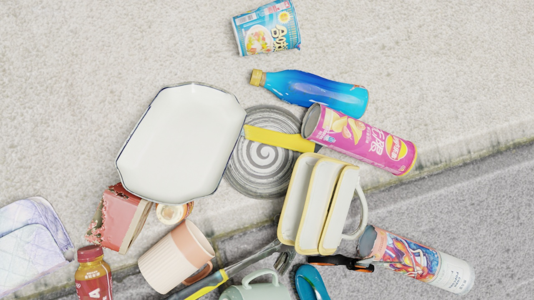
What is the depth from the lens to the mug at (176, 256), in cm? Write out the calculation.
Edge pixels: (146, 281), (204, 234)
Physical size across the line of sight ≈ 13.1 cm
Size in pixels = √((204 - 146)² + (281 - 234)²) = 75 px
Focal length ≈ 380 px
Depth = focal length × physical size / size in pixels = 380 × 13.1 / 75 = 66.4 cm
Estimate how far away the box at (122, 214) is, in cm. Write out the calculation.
Edge pixels: (120, 182), (94, 244)
Physical size across the line of sight ≈ 10.6 cm
Size in pixels = √((120 - 94)² + (244 - 182)²) = 67 px
Depth = focal length × physical size / size in pixels = 380 × 10.6 / 67 = 60.1 cm
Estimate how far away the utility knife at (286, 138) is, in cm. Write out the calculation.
Edge pixels: (243, 129), (321, 148)
Physical size across the line of sight ≈ 14.7 cm
Size in pixels = √((321 - 243)² + (148 - 129)²) = 80 px
Depth = focal length × physical size / size in pixels = 380 × 14.7 / 80 = 69.8 cm
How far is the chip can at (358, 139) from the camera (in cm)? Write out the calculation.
Edge pixels: (303, 117), (414, 163)
Physical size across the line of sight ≈ 22.1 cm
Size in pixels = √((414 - 303)² + (163 - 117)²) = 120 px
Depth = focal length × physical size / size in pixels = 380 × 22.1 / 120 = 70.0 cm
